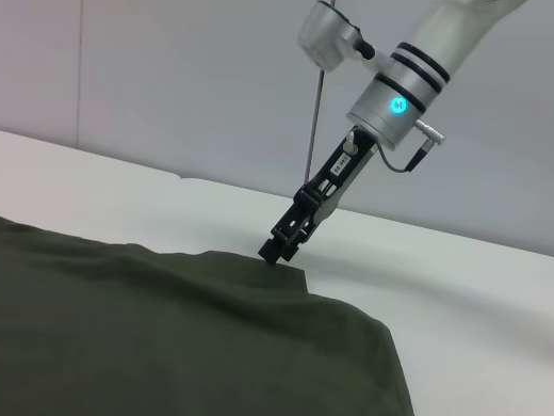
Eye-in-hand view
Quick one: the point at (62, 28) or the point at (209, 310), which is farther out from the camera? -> point at (62, 28)
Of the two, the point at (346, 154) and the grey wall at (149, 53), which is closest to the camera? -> point at (346, 154)
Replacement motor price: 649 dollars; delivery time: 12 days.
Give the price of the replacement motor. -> 649 dollars.
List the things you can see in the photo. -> A robot arm with a black gripper, a dark green cloth, a white table and a pale wall are in view.
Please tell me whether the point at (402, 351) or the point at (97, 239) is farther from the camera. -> point at (97, 239)
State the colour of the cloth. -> Dark green.
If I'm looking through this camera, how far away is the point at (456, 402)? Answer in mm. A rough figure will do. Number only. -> 462
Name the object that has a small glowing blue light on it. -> It is a robot arm.
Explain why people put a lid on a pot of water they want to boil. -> A lid keeps the heat in, so the water boils sooner.
